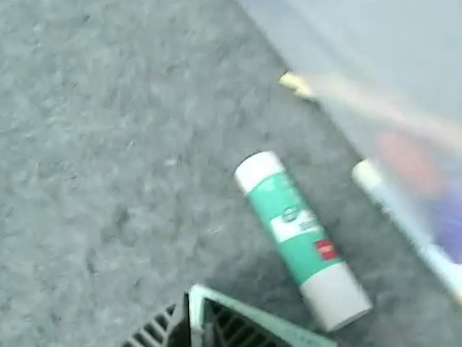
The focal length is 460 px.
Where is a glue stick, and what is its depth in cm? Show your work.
Location: (303, 242)
Opposite edges: (245, 158), (351, 320)
Span in pixels = √((351 - 245)² + (320 - 158)²) = 194 px
Actual span ≈ 8.1 cm
Distance from the camera = focal length × actual span / span in pixels = 460 × 8.1 / 194 = 19.2 cm
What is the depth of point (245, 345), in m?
0.105
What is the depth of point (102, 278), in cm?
20.5
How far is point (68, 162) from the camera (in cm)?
23.1
